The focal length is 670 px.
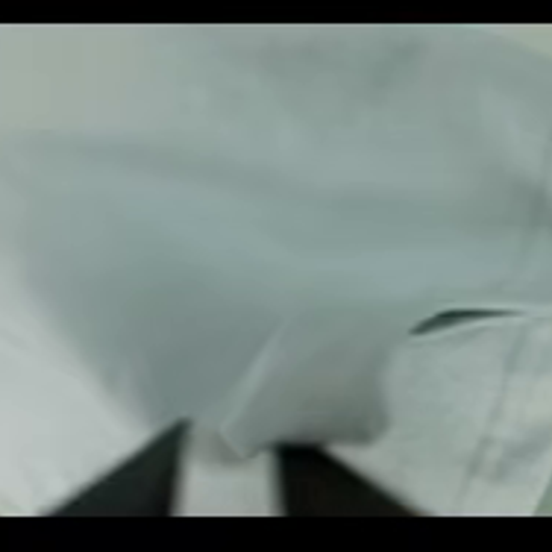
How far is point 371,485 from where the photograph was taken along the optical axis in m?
0.146

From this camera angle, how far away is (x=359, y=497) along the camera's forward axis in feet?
0.457

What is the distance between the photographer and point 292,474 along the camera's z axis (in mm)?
164

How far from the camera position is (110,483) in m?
0.142

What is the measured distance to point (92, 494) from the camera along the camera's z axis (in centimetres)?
13.6
